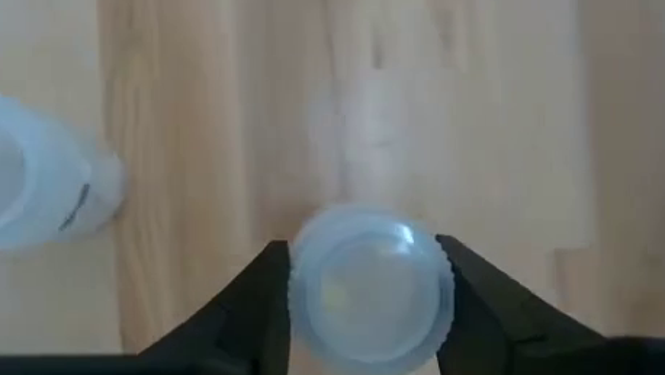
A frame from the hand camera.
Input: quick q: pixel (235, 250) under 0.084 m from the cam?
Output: No.
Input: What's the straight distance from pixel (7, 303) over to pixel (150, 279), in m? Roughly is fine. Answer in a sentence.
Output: Between pixel (7, 303) and pixel (150, 279), the distance is 0.04 m.
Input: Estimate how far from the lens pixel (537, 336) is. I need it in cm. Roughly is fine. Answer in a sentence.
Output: Pixel (537, 336) sits 6 cm from the camera.
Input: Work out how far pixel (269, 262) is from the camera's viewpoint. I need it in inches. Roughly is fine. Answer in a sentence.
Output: Relative to the camera, pixel (269, 262) sits at a depth of 4 in.
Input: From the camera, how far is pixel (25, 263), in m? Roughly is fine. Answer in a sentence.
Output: From the viewpoint of this photo, pixel (25, 263) is 0.14 m away.
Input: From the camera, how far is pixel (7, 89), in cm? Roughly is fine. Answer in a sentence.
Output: Seen from the camera, pixel (7, 89) lies at a depth of 14 cm.
